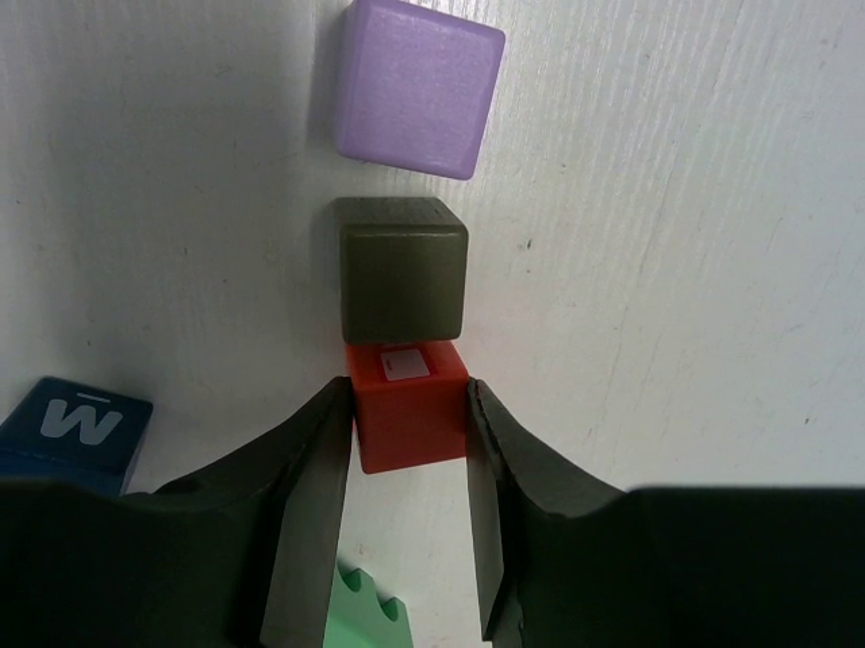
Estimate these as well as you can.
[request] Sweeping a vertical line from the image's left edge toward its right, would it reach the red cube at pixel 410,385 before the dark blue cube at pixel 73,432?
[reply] No
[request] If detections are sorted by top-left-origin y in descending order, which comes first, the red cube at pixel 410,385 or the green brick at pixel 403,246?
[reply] The red cube
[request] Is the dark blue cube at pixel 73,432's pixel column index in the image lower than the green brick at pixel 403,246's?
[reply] Yes
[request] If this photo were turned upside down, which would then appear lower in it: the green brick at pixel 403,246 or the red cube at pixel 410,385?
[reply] The green brick
